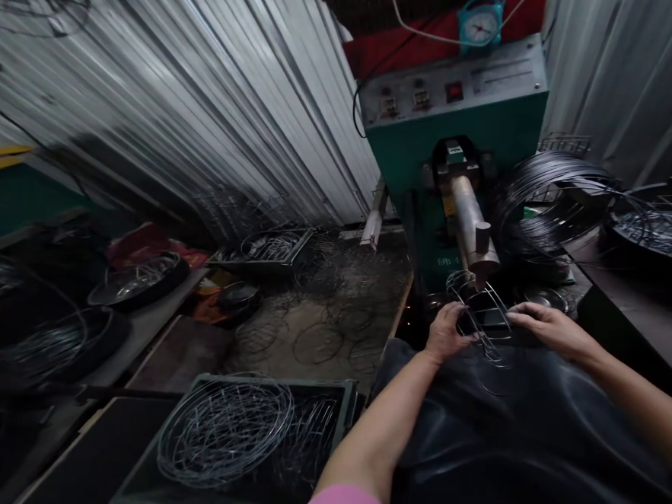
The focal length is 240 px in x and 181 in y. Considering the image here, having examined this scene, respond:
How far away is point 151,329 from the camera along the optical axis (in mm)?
1338

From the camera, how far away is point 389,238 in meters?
1.293

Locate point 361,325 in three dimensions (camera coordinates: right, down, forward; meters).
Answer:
(0.127, 0.456, 1.138)

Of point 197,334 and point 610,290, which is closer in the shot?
point 610,290

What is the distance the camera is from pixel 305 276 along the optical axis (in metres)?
1.492

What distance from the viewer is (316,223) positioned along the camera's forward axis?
1610 mm

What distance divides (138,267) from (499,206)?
181.3cm

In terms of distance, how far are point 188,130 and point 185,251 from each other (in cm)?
103.3

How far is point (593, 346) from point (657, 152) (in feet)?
5.169

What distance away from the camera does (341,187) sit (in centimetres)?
136.2

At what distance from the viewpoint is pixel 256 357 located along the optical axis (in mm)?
1343

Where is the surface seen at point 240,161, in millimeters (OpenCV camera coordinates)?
(-470, -622, 1418)

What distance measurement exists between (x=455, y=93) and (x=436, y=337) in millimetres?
609

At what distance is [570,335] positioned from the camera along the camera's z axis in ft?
0.768

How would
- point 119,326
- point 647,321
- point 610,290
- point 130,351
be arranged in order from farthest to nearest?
1. point 119,326
2. point 130,351
3. point 610,290
4. point 647,321

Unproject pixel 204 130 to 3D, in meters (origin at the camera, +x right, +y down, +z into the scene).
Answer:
(-0.576, -0.743, 1.307)

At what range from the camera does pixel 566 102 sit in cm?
74.5

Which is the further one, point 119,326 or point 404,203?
point 119,326

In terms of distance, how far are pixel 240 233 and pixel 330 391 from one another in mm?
1266

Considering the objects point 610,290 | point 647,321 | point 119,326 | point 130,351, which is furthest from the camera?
point 119,326

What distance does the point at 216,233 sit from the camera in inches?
66.48

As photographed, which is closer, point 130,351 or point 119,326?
point 130,351

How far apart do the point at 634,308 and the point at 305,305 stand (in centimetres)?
140.7
